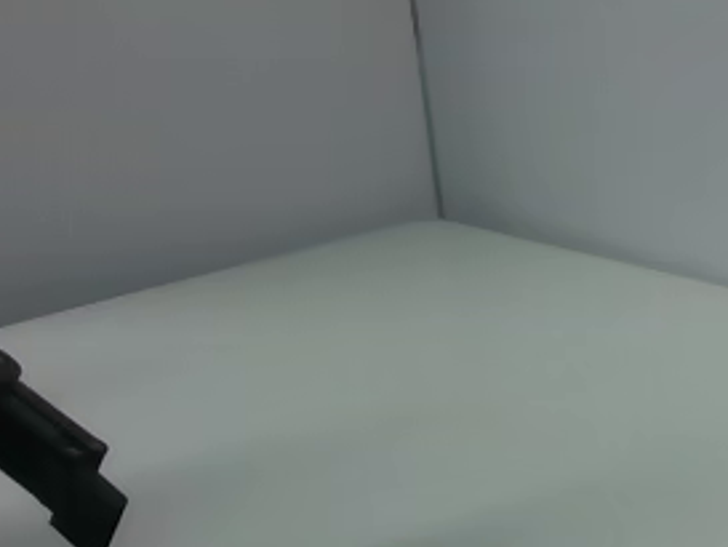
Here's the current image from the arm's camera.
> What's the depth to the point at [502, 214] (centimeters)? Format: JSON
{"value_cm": 100.5}
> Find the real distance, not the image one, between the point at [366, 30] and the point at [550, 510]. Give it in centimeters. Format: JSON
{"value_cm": 52.1}
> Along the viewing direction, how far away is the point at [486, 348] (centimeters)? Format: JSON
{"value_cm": 77.8}
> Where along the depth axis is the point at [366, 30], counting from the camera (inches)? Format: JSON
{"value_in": 40.7}
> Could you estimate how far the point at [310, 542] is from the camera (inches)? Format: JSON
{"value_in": 22.9}
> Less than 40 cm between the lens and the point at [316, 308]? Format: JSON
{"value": false}
